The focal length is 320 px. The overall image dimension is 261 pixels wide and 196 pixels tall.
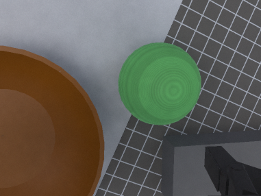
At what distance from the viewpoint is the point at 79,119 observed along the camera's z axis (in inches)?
8.82

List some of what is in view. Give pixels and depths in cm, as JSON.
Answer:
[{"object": "ball", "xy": [160, 84], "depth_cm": 19.5}, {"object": "bowl", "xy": [7, 121], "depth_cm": 22.9}, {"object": "block", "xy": [240, 145], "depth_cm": 25.1}]

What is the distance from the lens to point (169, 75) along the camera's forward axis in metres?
0.196

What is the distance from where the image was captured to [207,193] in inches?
9.94

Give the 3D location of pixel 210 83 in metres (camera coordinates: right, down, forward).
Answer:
(0.065, -0.012, 0.264)

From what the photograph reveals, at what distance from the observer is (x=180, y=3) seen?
0.246 m

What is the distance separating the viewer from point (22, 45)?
0.739 feet

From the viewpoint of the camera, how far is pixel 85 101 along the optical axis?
0.208 meters

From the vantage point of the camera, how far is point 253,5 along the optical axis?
26.0 cm

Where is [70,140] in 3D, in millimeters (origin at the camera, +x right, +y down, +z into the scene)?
(-43, 30, 234)

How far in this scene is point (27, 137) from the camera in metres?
0.235
